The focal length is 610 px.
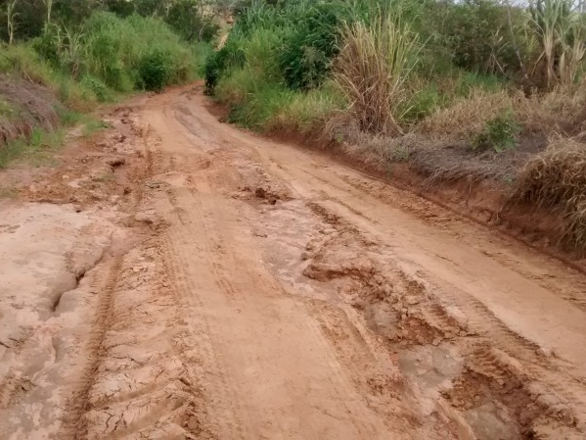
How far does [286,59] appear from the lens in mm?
10823

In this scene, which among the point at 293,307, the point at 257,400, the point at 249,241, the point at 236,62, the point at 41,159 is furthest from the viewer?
the point at 236,62

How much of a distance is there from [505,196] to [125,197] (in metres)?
3.60

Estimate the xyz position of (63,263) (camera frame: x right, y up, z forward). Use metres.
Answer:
(-1.69, -0.32, 4.46)

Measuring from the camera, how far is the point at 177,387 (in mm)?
3007

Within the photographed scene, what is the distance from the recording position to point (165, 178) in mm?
6651

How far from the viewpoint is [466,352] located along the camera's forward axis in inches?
135

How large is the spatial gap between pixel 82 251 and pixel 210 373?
6.73 ft

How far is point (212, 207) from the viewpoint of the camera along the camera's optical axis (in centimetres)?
573

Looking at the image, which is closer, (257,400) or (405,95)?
(257,400)

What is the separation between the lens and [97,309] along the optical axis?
386 cm

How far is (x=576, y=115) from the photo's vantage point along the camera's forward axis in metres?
6.07

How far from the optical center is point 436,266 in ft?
14.6

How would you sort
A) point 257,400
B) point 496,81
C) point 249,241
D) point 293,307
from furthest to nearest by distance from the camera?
1. point 496,81
2. point 249,241
3. point 293,307
4. point 257,400

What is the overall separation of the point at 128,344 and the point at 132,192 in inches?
123

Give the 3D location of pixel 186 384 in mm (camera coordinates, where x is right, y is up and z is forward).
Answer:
(-532, -820, 3044)

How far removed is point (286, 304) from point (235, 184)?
2.81 m

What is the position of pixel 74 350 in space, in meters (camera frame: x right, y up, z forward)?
(-1.23, -0.74, 3.43)

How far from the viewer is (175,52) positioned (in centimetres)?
1811

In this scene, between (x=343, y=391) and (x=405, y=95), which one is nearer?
(x=343, y=391)

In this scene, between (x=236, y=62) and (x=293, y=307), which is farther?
(x=236, y=62)

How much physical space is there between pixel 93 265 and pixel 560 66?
6.60 meters

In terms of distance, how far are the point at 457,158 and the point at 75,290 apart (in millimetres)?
3923
